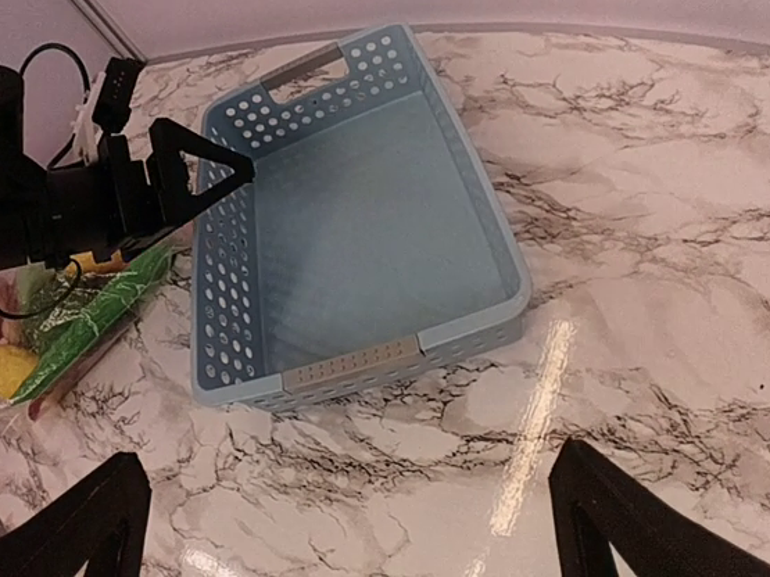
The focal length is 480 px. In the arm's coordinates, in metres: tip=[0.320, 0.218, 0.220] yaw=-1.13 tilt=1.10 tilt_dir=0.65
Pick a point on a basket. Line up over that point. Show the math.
Basket: at (362, 268)
Where the gripper would land: (477, 501)
Gap right in the picture ≈ -0.067 m
Gap up in the picture ≈ 0.179 m
Picture right, in the arm's axes = (cos(yaw), sin(yaw)) = (cos(-1.13), sin(-1.13)) = (0.427, -0.904)
Picture up, in the arm's axes = (-sin(yaw), cos(yaw)) = (0.904, 0.427)
Move = gap right × picture right + gap up × picture up = -0.067 × (0.427, -0.904) + 0.179 × (0.904, 0.427) = (0.133, 0.137) m
Goal = tip + move = (0.320, 0.218) + (0.133, 0.137) = (0.453, 0.355) m
Length of the move = √(0.133² + 0.137²) = 0.191 m
Lined up to begin with (within 0.02 m)? 0.191 ≥ 0.02, so no
